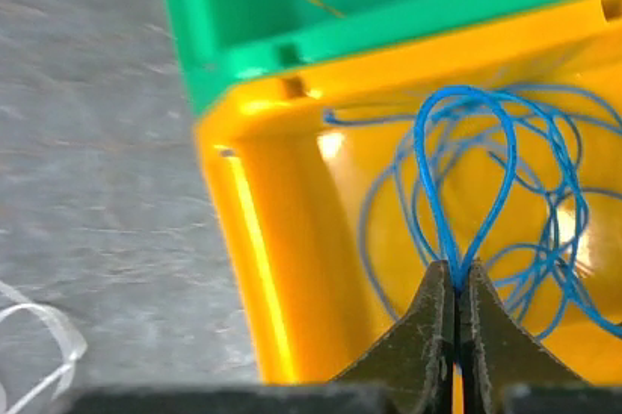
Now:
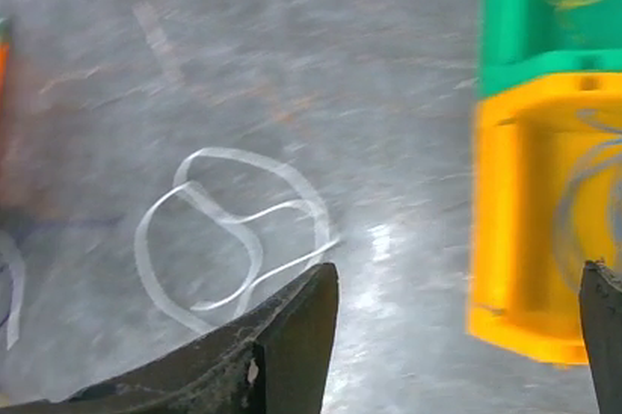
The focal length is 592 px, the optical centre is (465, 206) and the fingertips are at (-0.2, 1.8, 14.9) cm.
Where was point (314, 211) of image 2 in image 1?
[46, 313]
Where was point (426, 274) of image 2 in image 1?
[219, 352]
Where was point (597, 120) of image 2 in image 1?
[346, 118]
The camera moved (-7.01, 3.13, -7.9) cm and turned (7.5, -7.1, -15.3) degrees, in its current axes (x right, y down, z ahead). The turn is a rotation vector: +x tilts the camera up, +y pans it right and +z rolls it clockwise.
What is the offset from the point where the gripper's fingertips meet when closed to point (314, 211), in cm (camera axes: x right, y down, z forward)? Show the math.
Match in image 1: (46, 313)
Lens distortion: small
Without the rotation = (46, 313) rotated by (-7.5, 7.1, 15.3) degrees = (118, 283)
Parallax in x = 118 − 314 = -196 px
Pixels from centre = 118 − 465 = -347 px
Depth = (focal length × move right − pixels from centre × move ahead) / parallax = (592 × (-7.01) − (-347) × (-7.9)) / (-196) = (-4149.92 − 2741.3) / (-196) = -6891.22 / (-196) = 35.2 cm
Right of the camera = (x − centre x) × depth / focal length = (314 − 465) × 35.2 / 592 = -9.0 cm
Down from the camera = (y − centre y) × depth / focal length = (211 − 206) × 35.2 / 592 = 0.3 cm
Offset = (right, down, depth) − fingertips = (-9.0, 0.3, 35.2) − (-0.2, 1.8, 14.9) = (-8.8, -1.5, 20.3) cm
Would the fingertips close on that exact spot? no
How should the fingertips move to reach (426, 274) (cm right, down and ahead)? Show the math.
Match in image 1: (219, 352)
Lens distortion: small
Without the rotation = (219, 352) rotated by (-7.5, 7.1, 15.3) degrees = (255, 367)
Parallax in x = 255 − 426 = -171 px
Pixels from centre = 255 − 465 = -210 px
Depth = (focal length × move right − pixels from centre × move ahead) / parallax = (592 × (-7.01) − (-210) × (-7.9)) / (-171) = (-4149.92 − 1659) / (-171) = -5808.92 / (-171) = 34.0 cm
Right of the camera = (x − centre x) × depth / focal length = (426 − 465) × 34.0 / 592 = -2.2 cm
Down from the camera = (y − centre y) × depth / focal length = (274 − 206) × 34.0 / 592 = 3.9 cm
Offset = (right, down, depth) − fingertips = (-2.2, 3.9, 34.0) − (-0.2, 1.8, 14.9) = (-2.0, 2.1, 19.1) cm
Would the fingertips close on that exact spot? no
